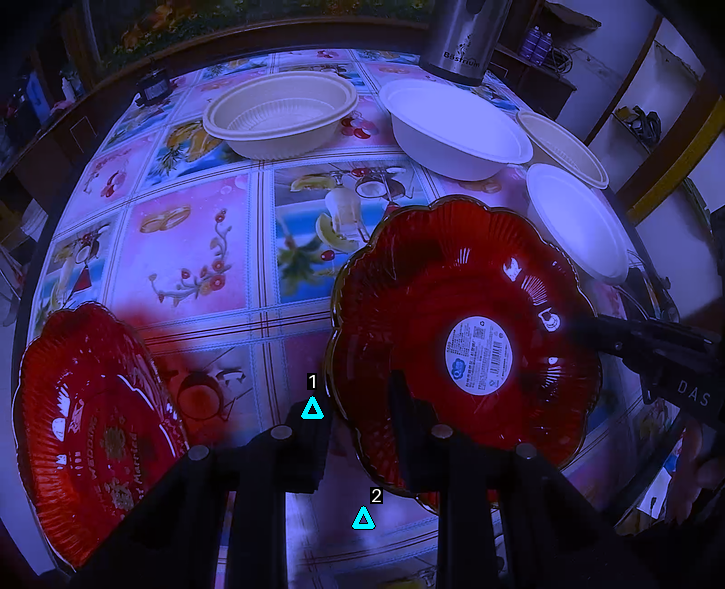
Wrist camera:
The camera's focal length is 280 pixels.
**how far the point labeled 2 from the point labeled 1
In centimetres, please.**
9.3 centimeters

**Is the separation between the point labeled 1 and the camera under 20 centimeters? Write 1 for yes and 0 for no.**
1

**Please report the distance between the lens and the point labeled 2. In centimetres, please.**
12.5 centimeters

